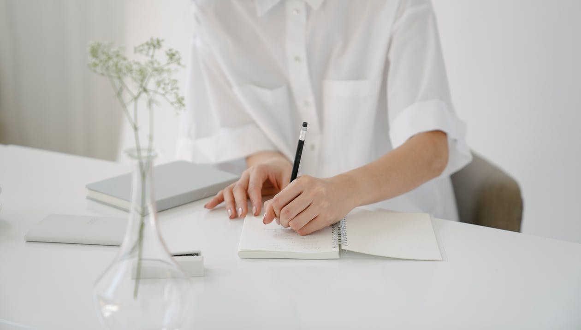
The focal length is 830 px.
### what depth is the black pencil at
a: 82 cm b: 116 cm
b: 116 cm

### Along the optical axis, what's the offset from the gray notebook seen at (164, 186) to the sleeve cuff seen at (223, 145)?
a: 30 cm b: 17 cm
a: 30 cm

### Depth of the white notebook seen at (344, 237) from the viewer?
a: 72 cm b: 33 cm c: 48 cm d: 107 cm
d: 107 cm

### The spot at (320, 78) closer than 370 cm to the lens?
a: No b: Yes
b: Yes

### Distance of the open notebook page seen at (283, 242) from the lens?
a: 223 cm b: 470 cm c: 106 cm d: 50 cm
c: 106 cm

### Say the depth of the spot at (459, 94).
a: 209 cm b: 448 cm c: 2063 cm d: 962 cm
a: 209 cm

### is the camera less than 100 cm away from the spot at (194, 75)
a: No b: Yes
a: No

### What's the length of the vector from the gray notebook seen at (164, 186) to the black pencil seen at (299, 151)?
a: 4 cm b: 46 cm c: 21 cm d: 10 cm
c: 21 cm

